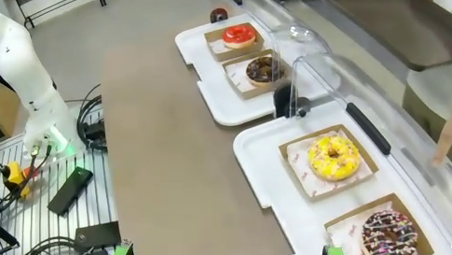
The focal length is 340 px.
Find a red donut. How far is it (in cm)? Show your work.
Location: (238, 36)
Edge pixels: (223, 39), (255, 33)
Size in pixels = √((255 - 223)² + (39 - 33)²) = 33 px
Real size ≈ 9.1 cm
Depth = focal length × real size / size in pixels = 340 × 9.1 / 33 = 93.8 cm
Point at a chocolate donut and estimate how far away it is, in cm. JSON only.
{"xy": [390, 234], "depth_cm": 47.1}
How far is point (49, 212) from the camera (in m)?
0.847
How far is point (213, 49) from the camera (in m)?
0.925
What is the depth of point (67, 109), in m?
0.969
